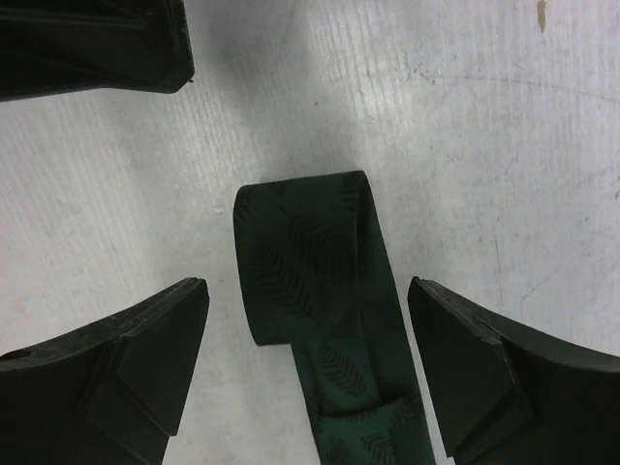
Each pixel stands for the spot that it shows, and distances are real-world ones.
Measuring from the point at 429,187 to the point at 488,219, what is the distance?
0.03 metres

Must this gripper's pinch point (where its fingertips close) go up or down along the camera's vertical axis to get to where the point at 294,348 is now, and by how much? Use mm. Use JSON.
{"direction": "down", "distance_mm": 44}

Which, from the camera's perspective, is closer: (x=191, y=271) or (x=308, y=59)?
(x=308, y=59)

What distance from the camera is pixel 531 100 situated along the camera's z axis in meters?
0.17

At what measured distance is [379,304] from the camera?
0.651ft

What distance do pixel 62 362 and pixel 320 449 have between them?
0.19 meters

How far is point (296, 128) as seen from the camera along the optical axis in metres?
0.18

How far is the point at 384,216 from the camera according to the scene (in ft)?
0.62

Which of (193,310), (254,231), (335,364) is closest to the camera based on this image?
(193,310)

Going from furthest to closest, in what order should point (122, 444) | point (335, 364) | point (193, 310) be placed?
point (335, 364) → point (193, 310) → point (122, 444)

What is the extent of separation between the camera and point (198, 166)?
189 mm

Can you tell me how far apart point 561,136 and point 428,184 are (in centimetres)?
6.3

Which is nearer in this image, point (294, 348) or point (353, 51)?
point (353, 51)

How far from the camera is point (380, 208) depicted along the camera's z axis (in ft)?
0.62

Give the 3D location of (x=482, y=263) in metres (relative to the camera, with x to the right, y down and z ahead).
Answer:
(0.089, 0.017, 0.193)

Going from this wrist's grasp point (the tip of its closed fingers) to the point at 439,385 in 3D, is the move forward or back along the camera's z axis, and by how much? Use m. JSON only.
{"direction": "back", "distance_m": 0.034}

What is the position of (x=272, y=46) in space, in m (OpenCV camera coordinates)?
(-0.016, -0.084, 0.172)

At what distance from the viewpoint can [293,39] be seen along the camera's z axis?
0.17m

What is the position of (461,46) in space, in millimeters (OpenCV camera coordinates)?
(68, -82, 168)

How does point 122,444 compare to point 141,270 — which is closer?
point 122,444

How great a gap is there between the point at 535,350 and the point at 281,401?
0.581 ft

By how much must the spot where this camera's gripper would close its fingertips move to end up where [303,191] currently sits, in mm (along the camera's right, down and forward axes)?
(1, -35, 6)

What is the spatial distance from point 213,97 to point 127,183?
0.207ft

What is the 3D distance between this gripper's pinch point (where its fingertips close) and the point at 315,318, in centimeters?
2.0

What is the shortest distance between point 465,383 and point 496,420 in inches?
0.64

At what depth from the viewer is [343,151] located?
18.3 centimetres

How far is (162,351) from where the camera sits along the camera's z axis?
0.10 meters
